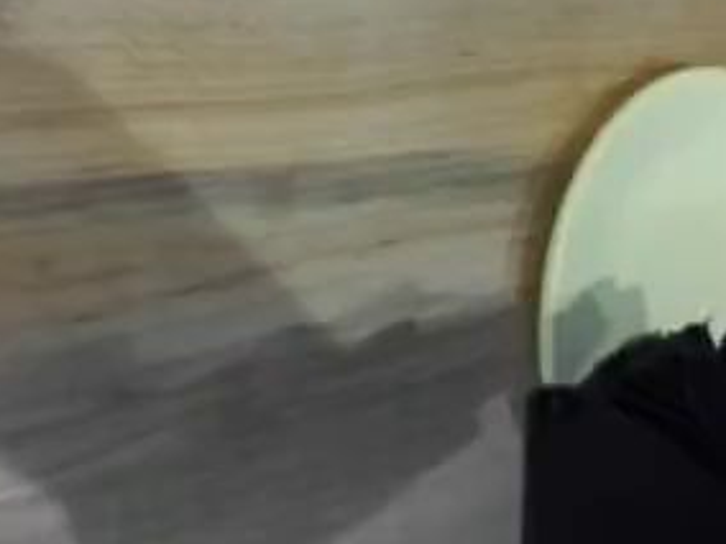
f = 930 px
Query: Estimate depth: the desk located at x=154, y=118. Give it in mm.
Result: 151 millimeters
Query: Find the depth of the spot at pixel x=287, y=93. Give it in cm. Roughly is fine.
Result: 16 centimeters
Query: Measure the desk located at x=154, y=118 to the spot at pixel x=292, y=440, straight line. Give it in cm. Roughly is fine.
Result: 6 centimeters
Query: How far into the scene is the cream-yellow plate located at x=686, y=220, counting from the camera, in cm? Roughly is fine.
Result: 23 centimeters
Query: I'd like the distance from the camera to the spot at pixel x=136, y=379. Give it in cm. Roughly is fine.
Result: 15 centimeters
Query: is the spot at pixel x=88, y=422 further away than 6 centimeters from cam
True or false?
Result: True
